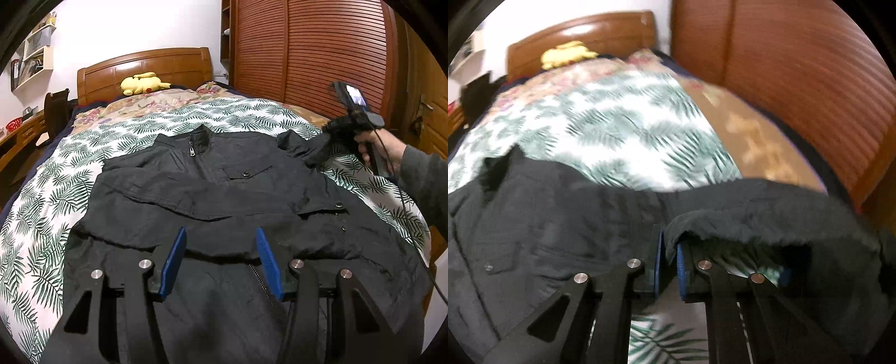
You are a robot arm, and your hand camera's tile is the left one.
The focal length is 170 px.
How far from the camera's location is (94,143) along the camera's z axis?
0.55 metres

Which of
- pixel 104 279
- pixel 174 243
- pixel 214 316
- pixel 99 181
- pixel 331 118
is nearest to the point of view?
pixel 104 279

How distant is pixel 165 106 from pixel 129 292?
122.0 cm

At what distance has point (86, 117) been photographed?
3.203ft

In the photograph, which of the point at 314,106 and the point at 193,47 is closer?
the point at 314,106

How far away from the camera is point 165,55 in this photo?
4.366ft

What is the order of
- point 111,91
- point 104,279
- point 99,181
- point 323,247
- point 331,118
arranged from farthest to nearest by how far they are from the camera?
point 111,91
point 331,118
point 99,181
point 323,247
point 104,279

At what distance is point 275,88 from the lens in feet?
3.41

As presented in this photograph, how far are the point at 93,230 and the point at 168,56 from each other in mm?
1857

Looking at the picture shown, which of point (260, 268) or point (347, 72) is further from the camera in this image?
point (347, 72)

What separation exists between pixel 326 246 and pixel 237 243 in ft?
0.39

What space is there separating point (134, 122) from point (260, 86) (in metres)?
0.97

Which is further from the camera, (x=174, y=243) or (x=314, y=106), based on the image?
(x=314, y=106)

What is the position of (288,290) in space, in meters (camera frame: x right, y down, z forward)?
(0.029, 0.046, 0.062)

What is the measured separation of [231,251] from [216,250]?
0.74 inches

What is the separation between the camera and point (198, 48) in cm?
145.2

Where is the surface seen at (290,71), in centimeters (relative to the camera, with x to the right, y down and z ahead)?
(43.1, -73.1, 86.1)

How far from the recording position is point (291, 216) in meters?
0.25

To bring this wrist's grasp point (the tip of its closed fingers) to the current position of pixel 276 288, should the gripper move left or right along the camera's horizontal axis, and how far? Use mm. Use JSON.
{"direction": "right", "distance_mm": 25}

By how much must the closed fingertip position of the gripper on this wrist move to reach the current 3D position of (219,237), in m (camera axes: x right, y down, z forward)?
(-0.004, 0.035, 0.098)

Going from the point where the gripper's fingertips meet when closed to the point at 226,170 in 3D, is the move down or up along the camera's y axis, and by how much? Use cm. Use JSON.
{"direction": "up", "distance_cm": 6.9}

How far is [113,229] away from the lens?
22.1cm

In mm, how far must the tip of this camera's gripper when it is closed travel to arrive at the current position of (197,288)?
89

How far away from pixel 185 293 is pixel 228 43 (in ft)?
7.04

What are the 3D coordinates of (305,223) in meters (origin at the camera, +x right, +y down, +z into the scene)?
(0.126, 0.056, 0.237)

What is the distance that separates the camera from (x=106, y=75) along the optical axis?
113.9 cm

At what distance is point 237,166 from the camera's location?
39.7 cm
